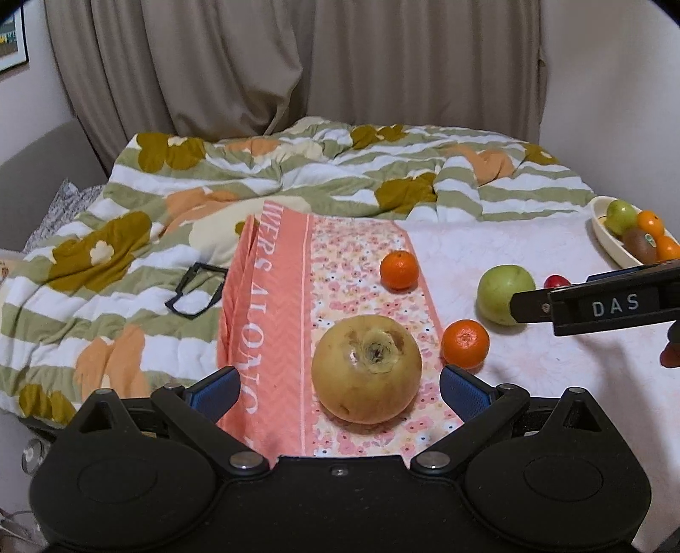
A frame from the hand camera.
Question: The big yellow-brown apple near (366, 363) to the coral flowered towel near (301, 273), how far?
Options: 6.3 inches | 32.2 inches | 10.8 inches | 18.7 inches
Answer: 6.3 inches

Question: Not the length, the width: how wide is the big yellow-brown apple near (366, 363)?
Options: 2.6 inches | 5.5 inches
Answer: 2.6 inches

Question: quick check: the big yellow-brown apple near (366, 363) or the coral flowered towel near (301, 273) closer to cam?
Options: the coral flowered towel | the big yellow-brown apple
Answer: the big yellow-brown apple

